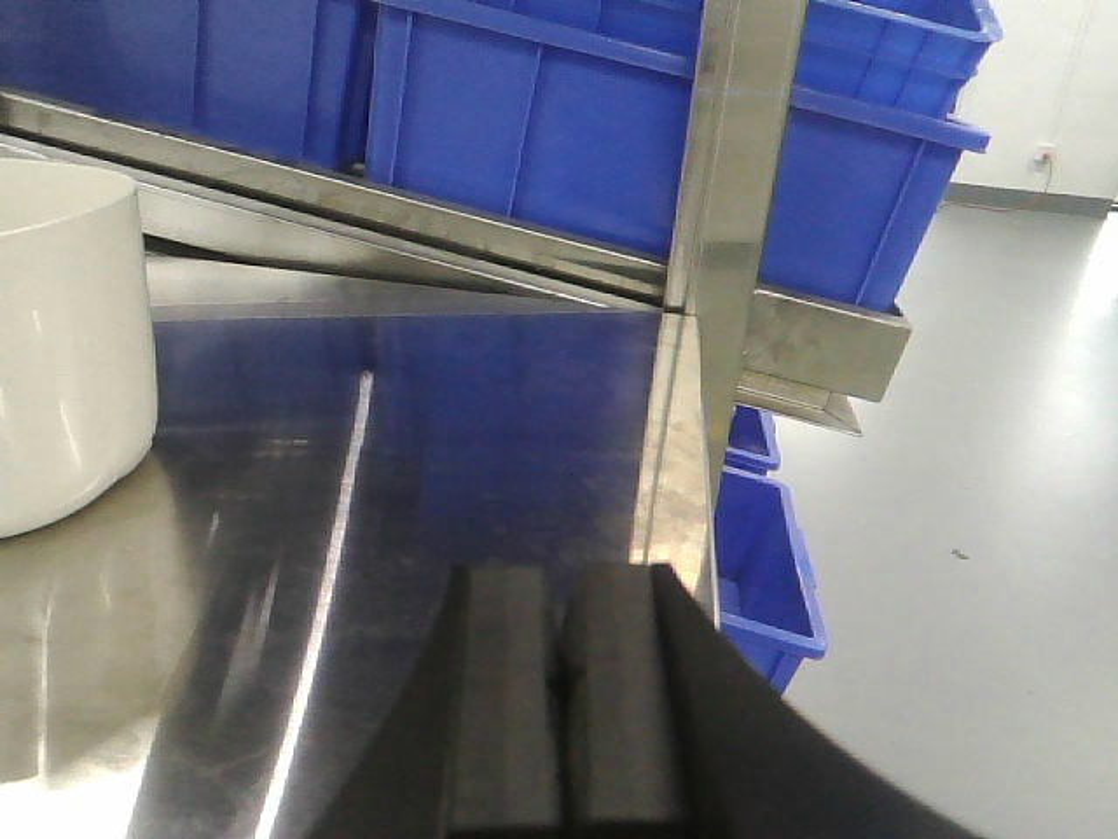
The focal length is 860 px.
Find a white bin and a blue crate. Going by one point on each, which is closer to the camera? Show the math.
White bin: at (62, 341), depth ≈ 31.1 cm
Blue crate: at (760, 560), depth ≈ 124.1 cm
Depths: 31.1 < 124.1
Closer: white bin
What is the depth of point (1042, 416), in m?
2.433
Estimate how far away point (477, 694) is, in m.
0.085
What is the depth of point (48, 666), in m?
0.278
